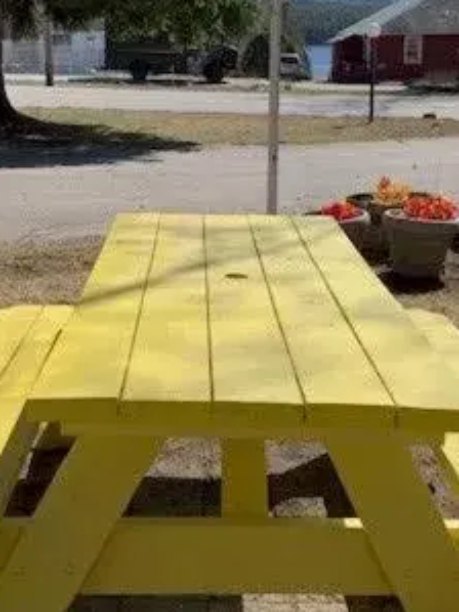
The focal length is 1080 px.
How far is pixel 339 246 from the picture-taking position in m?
4.08

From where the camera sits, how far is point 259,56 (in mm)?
54683

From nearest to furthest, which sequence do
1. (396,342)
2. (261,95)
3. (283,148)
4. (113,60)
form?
(396,342)
(283,148)
(261,95)
(113,60)

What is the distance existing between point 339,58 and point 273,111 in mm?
49075

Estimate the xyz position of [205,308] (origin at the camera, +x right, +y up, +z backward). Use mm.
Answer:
(-63, -5, -2923)

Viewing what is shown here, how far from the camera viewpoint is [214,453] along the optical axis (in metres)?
4.13

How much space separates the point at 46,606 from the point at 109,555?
7.0 inches

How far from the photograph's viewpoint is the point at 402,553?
2.46m

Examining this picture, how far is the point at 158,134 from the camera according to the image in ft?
62.4

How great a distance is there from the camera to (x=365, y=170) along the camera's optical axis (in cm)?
1403

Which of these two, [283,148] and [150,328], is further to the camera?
[283,148]

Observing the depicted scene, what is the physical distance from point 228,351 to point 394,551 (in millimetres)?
584

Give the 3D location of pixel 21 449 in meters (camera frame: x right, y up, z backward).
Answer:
(-0.54, -0.37, -2.86)

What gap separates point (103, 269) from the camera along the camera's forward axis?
3464 millimetres

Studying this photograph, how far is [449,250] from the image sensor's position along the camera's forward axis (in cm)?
764

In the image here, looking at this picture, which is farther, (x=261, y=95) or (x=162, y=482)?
(x=261, y=95)

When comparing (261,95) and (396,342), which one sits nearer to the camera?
(396,342)

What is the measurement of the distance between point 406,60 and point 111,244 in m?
51.3

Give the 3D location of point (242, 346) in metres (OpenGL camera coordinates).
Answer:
(0.03, -0.09, -2.54)

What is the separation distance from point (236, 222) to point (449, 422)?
2475mm

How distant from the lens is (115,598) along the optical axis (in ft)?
10.2

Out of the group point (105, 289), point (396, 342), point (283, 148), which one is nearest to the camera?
point (396, 342)

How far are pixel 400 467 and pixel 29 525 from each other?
84 cm
